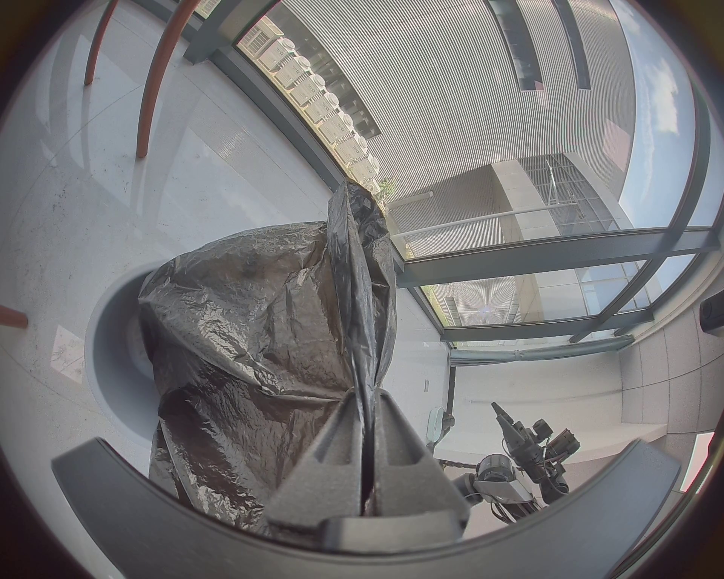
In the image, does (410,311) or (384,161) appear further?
(410,311)

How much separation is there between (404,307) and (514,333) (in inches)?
62.71

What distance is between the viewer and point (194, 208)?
0.347 meters

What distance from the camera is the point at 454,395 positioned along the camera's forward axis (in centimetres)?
275.0

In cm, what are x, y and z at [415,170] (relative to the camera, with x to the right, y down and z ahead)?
(21.9, -49.5, 72.4)

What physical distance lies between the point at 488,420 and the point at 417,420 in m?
1.801

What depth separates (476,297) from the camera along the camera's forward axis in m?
1.652

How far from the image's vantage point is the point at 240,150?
1.434 feet

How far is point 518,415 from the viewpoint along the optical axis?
2126 mm

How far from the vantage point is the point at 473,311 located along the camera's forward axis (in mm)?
1860

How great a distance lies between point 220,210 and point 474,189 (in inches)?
37.05

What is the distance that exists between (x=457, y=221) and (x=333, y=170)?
64.8 cm

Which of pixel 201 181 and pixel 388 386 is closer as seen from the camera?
pixel 201 181

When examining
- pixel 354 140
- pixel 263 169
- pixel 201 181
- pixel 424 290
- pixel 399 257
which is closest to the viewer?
pixel 201 181

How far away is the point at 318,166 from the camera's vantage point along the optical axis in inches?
26.91

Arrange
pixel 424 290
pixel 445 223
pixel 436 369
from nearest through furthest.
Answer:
pixel 445 223 → pixel 424 290 → pixel 436 369

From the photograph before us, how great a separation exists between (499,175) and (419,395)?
169.0 cm

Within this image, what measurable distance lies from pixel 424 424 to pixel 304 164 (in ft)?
7.564

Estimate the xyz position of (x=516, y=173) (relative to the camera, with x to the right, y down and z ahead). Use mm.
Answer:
(632, -480, 599)

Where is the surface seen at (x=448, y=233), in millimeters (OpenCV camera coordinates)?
(470, -311, 1004)

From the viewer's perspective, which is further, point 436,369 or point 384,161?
point 436,369

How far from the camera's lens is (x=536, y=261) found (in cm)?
83.3

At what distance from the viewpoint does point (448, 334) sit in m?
2.261
